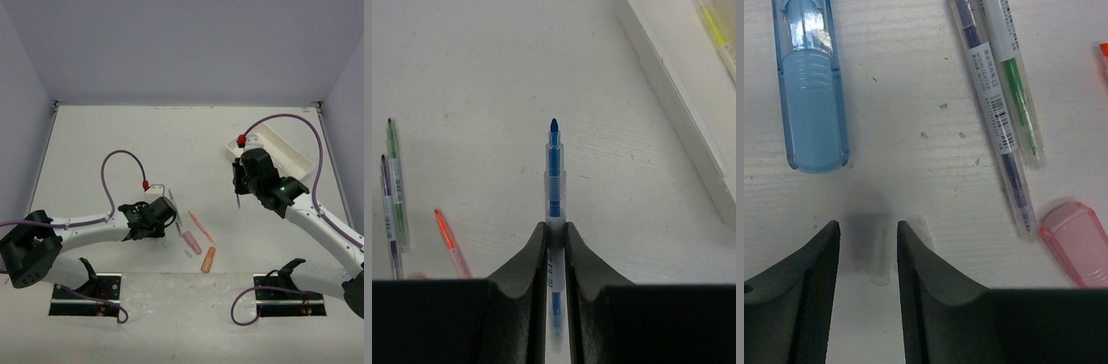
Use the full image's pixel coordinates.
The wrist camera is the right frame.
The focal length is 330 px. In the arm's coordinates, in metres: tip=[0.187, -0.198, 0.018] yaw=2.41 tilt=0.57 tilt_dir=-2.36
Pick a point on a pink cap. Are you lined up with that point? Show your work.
Pink cap: pixel (1083, 244)
Where the gripper would land: (864, 232)
Error right in the image ≈ 0.111 m
Error up in the image ≈ -0.005 m
Image right, in the arm's axes = (cos(yaw), sin(yaw)) = (cos(2.41), sin(2.41)) = (-0.744, 0.668)
Image up, in the arm's axes = (-sin(yaw), cos(yaw)) = (-0.668, -0.744)
Move = error right × image right + error up × image up = 0.111 × (-0.744, 0.668) + (-0.005) × (-0.668, -0.744) = (-0.079, 0.078) m
Goal = tip + move = (0.187, -0.198) + (-0.079, 0.078) = (0.108, -0.120) m
Distance to move = √((-0.079)² + 0.078²) = 0.111 m
Lined up (within 0.02 m)? 0.111 ≥ 0.02, so no
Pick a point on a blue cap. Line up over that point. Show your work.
Blue cap: pixel (810, 89)
Where the gripper would land: (864, 232)
Error right in the image ≈ -0.021 m
Error up in the image ≈ 0.067 m
Image right, in the arm's axes = (cos(yaw), sin(yaw)) = (cos(2.41), sin(2.41)) = (-0.744, 0.668)
Image up, in the arm's axes = (-sin(yaw), cos(yaw)) = (-0.668, -0.744)
Move = error right × image right + error up × image up = -0.021 × (-0.744, 0.668) + 0.067 × (-0.668, -0.744) = (-0.029, -0.064) m
Goal = tip + move = (0.187, -0.198) + (-0.029, -0.064) = (0.158, -0.262) m
Distance to move = √((-0.029)² + (-0.064)²) = 0.070 m
Lined up before moving (within 0.02 m)? 0.070 ≥ 0.02, so no
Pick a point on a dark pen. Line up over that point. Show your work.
Dark pen: pixel (995, 107)
Where the gripper would land: (864, 232)
Error right in the image ≈ 0.058 m
Error up in the image ≈ 0.061 m
Image right, in the arm's axes = (cos(yaw), sin(yaw)) = (cos(2.41), sin(2.41)) = (-0.744, 0.668)
Image up, in the arm's axes = (-sin(yaw), cos(yaw)) = (-0.668, -0.744)
Move = error right × image right + error up × image up = 0.058 × (-0.744, 0.668) + 0.061 × (-0.668, -0.744) = (-0.084, -0.007) m
Goal = tip + move = (0.187, -0.198) + (-0.084, -0.007) = (0.103, -0.205) m
Distance to move = √((-0.084)² + (-0.007)²) = 0.084 m
Lined up before moving (within 0.02 m)? 0.084 ≥ 0.02, so no
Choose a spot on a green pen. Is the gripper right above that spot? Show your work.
Green pen: pixel (1016, 81)
Where the gripper would land: (864, 232)
Error right in the image ≈ 0.066 m
Error up in the image ≈ 0.073 m
Image right, in the arm's axes = (cos(yaw), sin(yaw)) = (cos(2.41), sin(2.41)) = (-0.744, 0.668)
Image up, in the arm's axes = (-sin(yaw), cos(yaw)) = (-0.668, -0.744)
Move = error right × image right + error up × image up = 0.066 × (-0.744, 0.668) + 0.073 × (-0.668, -0.744) = (-0.098, -0.010) m
Goal = tip + move = (0.187, -0.198) + (-0.098, -0.010) = (0.089, -0.208) m
Distance to move = √((-0.098)² + (-0.010)²) = 0.099 m
Lined up (within 0.02 m)? 0.099 ≥ 0.02, so no
